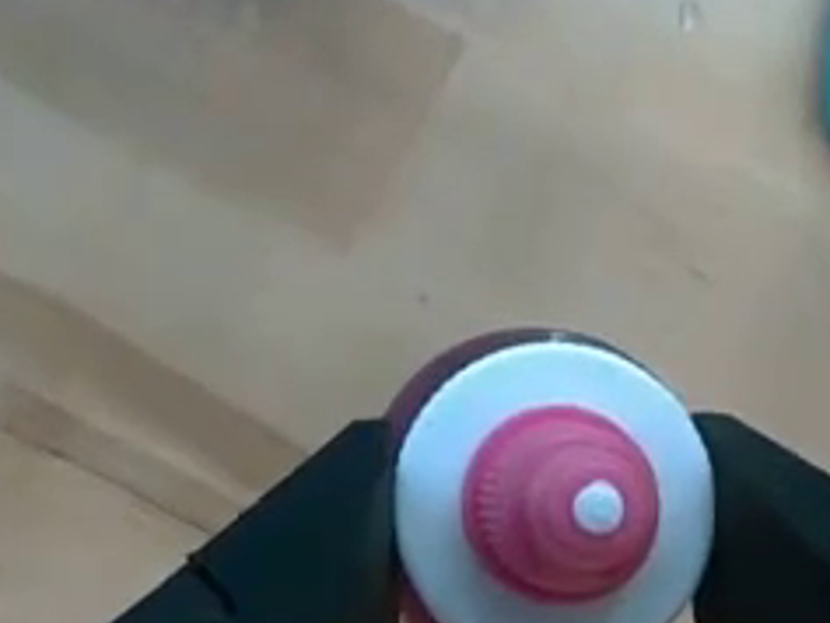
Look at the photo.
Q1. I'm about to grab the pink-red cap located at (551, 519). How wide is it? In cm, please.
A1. about 1.6 centimeters

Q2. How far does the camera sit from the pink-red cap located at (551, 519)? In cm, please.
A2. about 9.0 centimeters

